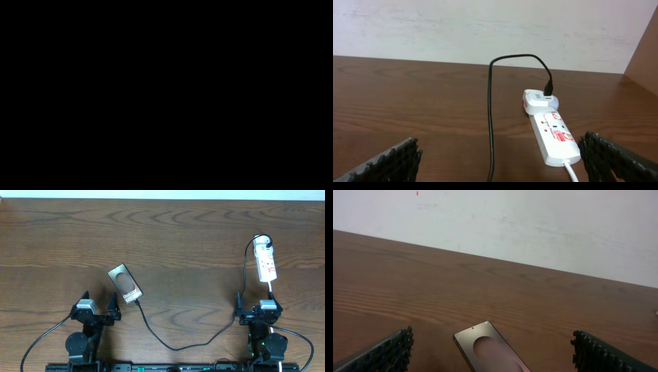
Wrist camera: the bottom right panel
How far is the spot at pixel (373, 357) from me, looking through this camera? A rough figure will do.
0.07 m

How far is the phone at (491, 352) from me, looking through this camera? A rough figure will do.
0.27 m

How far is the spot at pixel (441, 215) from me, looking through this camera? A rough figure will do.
0.53 m

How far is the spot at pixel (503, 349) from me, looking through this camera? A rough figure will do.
0.28 m

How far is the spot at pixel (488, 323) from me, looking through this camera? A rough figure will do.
0.32 m

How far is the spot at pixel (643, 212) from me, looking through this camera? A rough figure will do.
0.58 m

